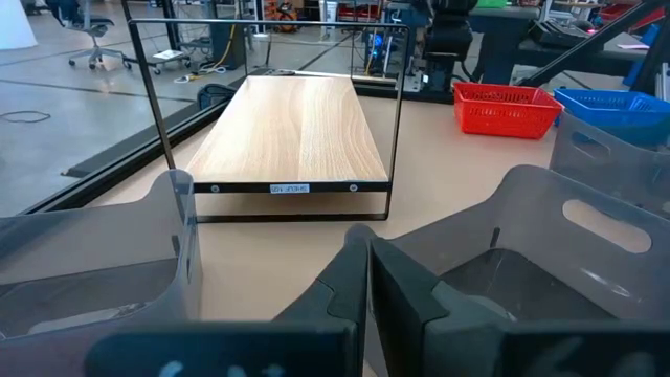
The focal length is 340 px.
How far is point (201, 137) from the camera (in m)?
0.504
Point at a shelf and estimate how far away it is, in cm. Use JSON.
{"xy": [293, 132], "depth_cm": 40.9}
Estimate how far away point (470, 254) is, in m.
0.304
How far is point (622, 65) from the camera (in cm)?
87.1
